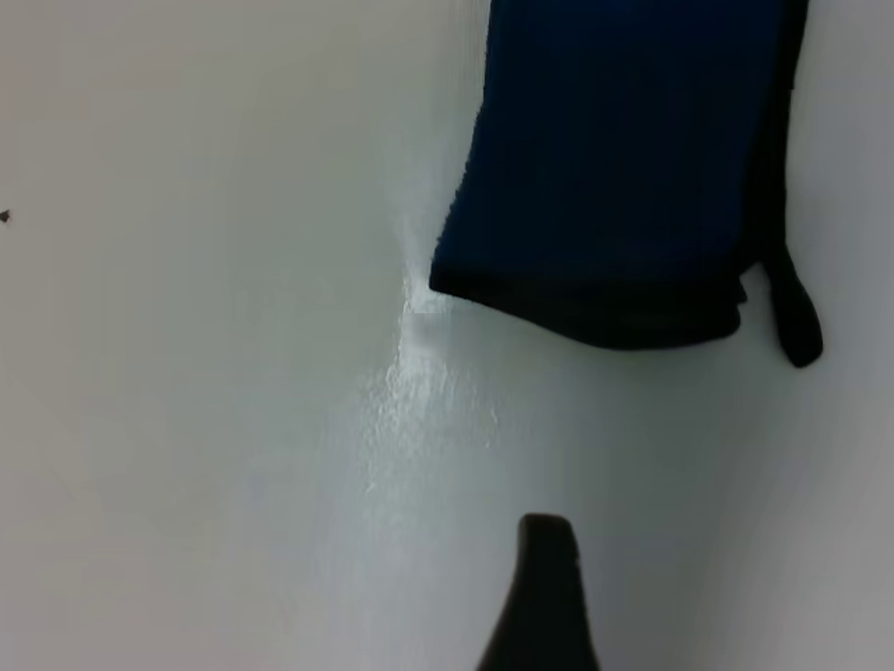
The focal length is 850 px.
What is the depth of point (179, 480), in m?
0.299
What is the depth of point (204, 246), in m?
0.290
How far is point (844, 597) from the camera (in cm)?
30.1
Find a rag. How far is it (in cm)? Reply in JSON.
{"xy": [629, 168], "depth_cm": 27.3}
